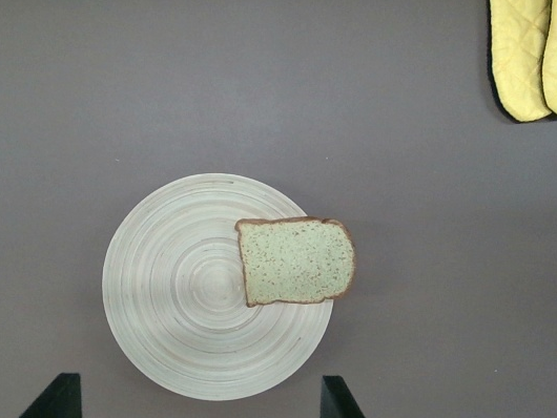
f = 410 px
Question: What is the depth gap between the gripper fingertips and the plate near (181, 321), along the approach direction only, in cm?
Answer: 38.0

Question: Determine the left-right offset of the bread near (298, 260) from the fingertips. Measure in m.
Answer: right by 0.097

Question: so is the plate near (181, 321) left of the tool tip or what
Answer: Yep.

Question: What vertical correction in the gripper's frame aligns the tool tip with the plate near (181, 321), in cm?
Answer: down by 9.7

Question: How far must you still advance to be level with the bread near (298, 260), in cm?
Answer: 34.1

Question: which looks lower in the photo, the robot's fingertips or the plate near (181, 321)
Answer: The robot's fingertips.

